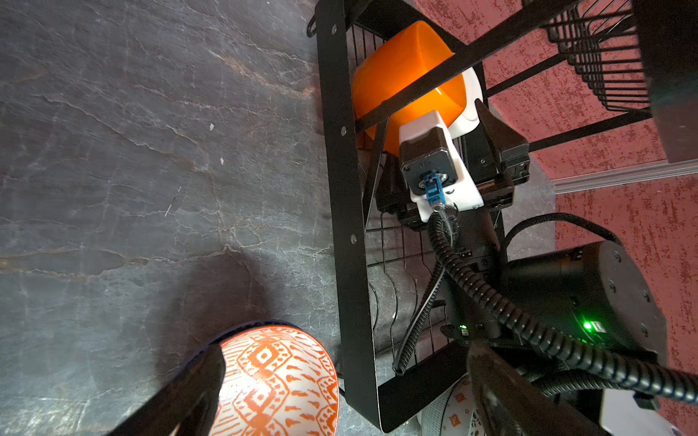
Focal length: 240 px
> Let me know the depth of the surface at x=425, y=215. A rough figure will do.
9 inches
> Which sits in front relative to the camera, the surface at x=317, y=227 or the surface at x=354, y=262?
the surface at x=354, y=262
> Say the depth of the surface at x=250, y=73. A rough figure will do.
10 inches
> Camera-wise, the surface at x=240, y=108 or the surface at x=117, y=310, which is closer?
the surface at x=117, y=310
> The surface at x=513, y=173 — depth? A rough figure will do.
9 inches
> Report the point-to-point distance between the surface at x=117, y=310 and the surface at x=240, y=108. A rough figure will do.
7 inches
> Say how far the surface at x=354, y=262 is from the surface at x=250, y=73. A rough figure will do.
8 inches
